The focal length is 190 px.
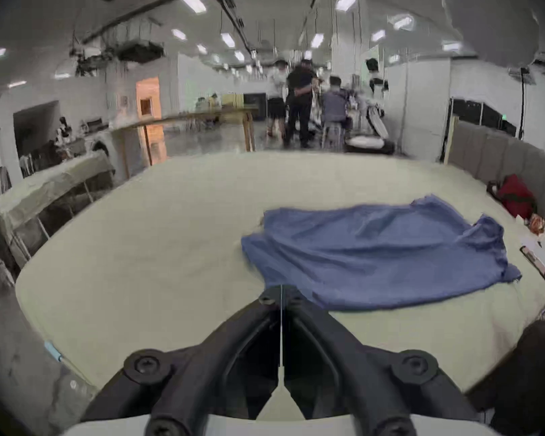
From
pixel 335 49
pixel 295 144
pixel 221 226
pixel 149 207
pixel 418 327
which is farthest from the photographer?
pixel 335 49

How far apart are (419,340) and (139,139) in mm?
3128

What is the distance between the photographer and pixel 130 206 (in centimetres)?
56.2

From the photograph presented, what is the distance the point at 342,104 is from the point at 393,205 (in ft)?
9.062

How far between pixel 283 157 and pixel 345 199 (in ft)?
1.752

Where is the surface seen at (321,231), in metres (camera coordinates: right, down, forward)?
(0.106, 0.031, 0.403)

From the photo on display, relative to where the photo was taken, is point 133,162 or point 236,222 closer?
point 236,222

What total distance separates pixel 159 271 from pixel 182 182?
491 millimetres

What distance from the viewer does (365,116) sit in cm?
221.8

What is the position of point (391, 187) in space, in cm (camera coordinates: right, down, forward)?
(44.4, -10.6, 62.1)

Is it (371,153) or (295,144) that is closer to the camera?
(371,153)

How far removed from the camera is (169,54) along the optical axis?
4.477 meters

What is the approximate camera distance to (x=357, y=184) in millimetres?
647

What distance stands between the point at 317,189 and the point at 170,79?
24.001 ft

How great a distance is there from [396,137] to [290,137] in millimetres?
2059

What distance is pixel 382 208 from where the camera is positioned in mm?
464

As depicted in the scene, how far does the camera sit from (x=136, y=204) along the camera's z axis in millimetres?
573

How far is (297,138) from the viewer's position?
10.300 ft

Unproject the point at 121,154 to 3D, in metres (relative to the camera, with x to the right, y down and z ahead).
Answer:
(-1.880, -0.731, 1.805)

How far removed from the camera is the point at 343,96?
2327 millimetres

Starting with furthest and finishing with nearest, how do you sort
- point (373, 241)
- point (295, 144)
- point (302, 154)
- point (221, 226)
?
point (295, 144) > point (302, 154) > point (221, 226) > point (373, 241)

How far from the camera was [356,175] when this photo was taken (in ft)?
2.396

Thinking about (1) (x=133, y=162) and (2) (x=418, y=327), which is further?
(1) (x=133, y=162)
